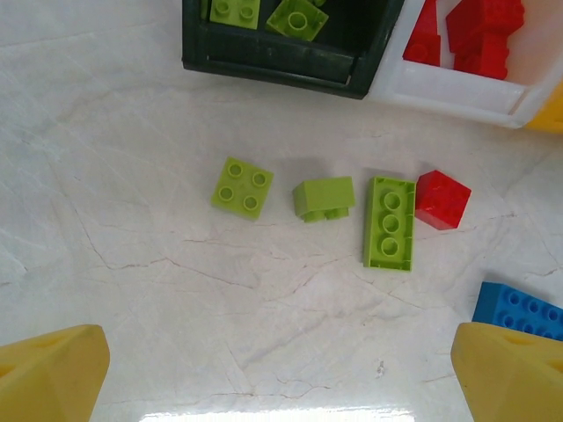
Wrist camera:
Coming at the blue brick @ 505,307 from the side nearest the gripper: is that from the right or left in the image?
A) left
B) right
A) left
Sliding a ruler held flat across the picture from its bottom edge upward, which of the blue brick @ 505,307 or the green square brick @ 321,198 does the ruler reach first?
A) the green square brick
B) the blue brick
B) the blue brick
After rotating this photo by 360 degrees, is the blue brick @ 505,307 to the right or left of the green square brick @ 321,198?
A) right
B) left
A) right
